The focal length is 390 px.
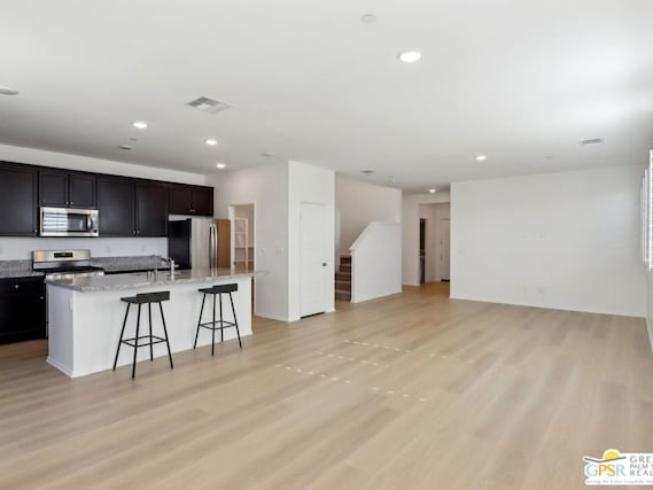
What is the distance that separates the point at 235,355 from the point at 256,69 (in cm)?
325

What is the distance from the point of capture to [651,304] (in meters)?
5.45

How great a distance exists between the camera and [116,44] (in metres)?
2.63

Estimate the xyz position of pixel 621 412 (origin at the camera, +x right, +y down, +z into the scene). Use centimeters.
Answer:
(242, 138, 321)

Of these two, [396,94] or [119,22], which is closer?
[119,22]

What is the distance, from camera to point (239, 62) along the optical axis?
115 inches

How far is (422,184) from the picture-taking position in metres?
9.25

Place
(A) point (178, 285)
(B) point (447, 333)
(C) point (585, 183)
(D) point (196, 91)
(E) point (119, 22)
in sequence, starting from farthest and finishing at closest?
(C) point (585, 183), (B) point (447, 333), (A) point (178, 285), (D) point (196, 91), (E) point (119, 22)

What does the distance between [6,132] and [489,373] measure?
21.0ft

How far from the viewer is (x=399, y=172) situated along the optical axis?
7649 mm

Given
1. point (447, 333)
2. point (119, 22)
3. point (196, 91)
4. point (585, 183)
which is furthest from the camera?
point (585, 183)

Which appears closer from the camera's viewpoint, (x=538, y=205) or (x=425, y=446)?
(x=425, y=446)

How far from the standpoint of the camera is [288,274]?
258 inches

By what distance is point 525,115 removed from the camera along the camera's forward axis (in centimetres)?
419

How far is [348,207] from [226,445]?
31.1ft

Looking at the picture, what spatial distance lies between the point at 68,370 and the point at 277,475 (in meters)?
2.92

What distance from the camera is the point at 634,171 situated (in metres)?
7.04

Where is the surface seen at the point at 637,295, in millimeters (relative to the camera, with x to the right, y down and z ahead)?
(5584, 906, 7027)

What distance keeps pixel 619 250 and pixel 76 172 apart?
9.39 metres

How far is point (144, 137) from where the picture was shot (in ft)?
16.5

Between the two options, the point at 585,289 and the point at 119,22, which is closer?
the point at 119,22

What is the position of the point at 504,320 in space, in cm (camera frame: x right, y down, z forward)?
(305, 130, 667)

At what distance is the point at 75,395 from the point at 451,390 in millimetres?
3435
